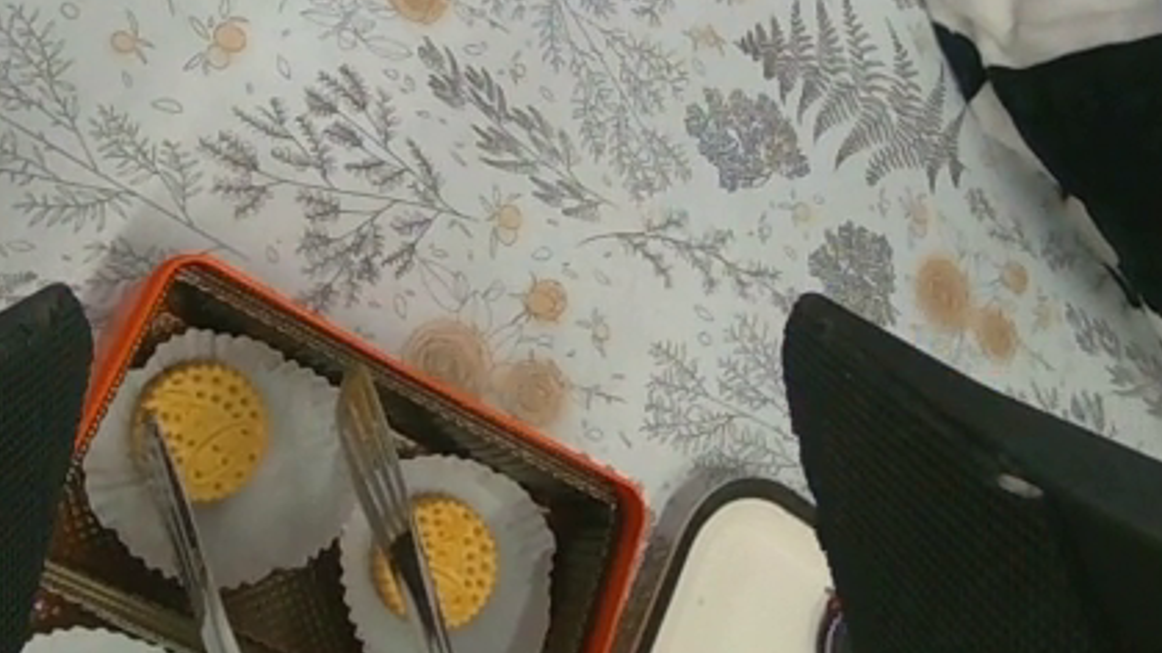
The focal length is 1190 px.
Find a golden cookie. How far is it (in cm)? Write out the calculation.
Location: (203, 399)
Endpoints: (154, 383), (255, 469)
Size in pixels = √((255 - 154)² + (469 - 383)²) = 133 px
Actual size ≈ 4.7 cm
Distance from the camera = focal length × actual size / size in pixels = 1190 × 4.7 / 133 = 42.1 cm
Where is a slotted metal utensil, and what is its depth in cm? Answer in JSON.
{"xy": [366, 433], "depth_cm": 43.5}
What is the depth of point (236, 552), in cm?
40.3
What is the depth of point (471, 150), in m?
0.509
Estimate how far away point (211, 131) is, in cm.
46.0
